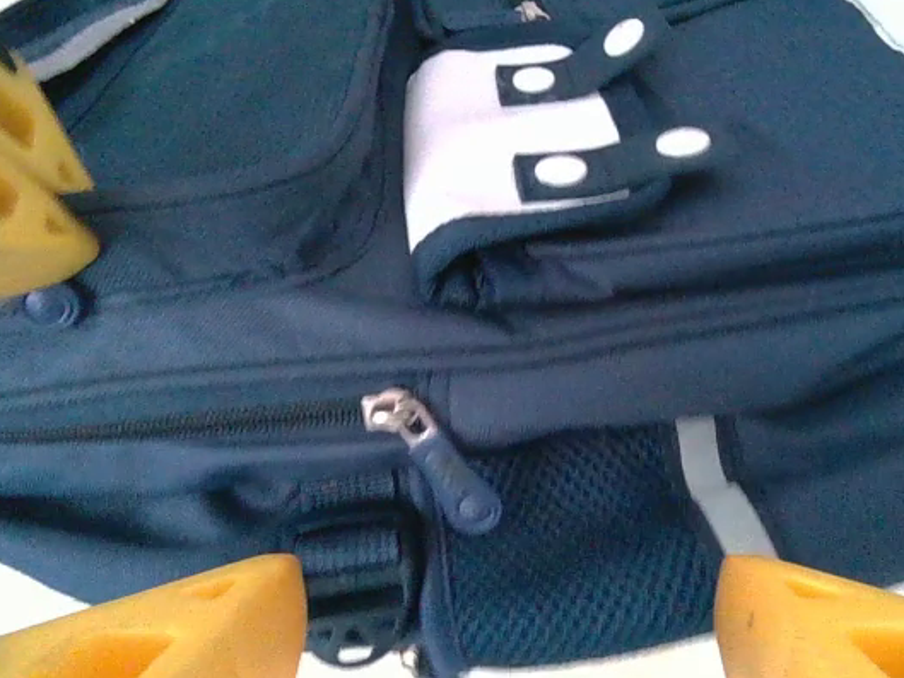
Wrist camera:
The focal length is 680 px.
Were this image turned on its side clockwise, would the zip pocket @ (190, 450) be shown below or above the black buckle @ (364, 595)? Above
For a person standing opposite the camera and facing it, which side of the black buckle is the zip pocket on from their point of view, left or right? Right
